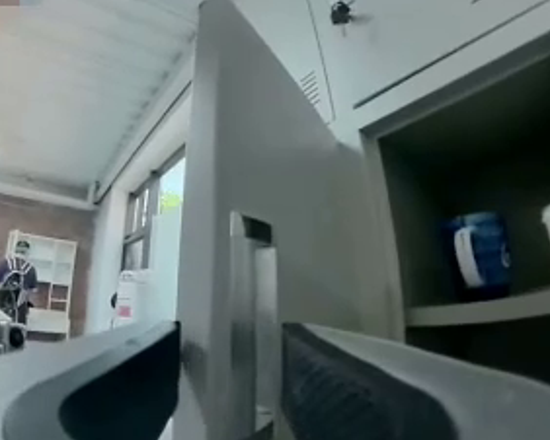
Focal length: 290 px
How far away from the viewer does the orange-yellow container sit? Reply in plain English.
I don't see the orange-yellow container anywhere in the frame.
Taking depth into account, what's the distance between the blue container near (x=478, y=252) and the surface at (x=47, y=16)? Reply in plain English.
Going straight from the blue container near (x=478, y=252) to the surface at (x=47, y=16) covers 98 in.
